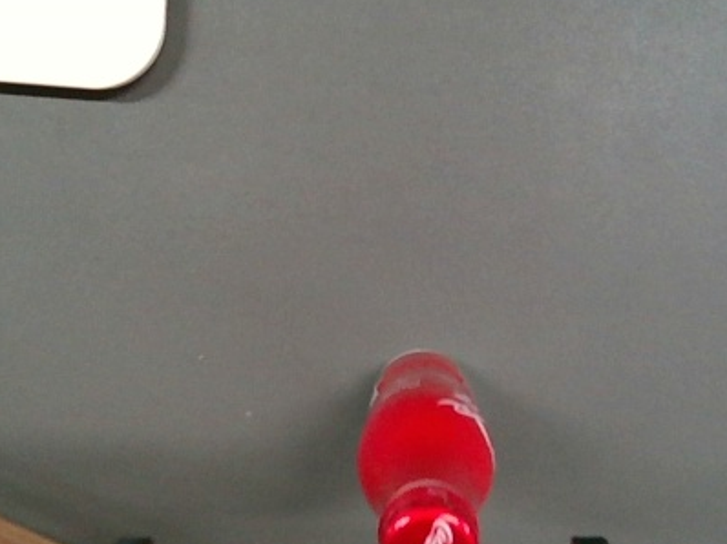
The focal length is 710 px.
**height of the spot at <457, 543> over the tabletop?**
18.5 cm.

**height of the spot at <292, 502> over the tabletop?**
0.0 cm.

